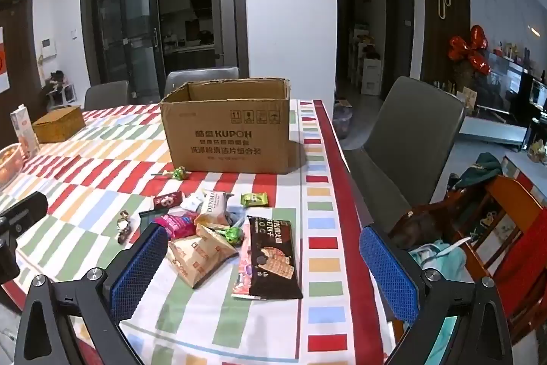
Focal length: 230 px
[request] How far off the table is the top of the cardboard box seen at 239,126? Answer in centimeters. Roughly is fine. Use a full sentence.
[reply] Measured up from the table, the highest point of the cardboard box seen at 239,126 is at 15 cm.
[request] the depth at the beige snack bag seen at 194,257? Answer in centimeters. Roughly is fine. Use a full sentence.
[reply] Measured from the camera, the beige snack bag seen at 194,257 is 25 cm away.
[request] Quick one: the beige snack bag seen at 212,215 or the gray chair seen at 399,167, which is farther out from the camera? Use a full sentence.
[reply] From the camera's viewpoint, the farther of the gray chair seen at 399,167 and the beige snack bag seen at 212,215 is the gray chair.
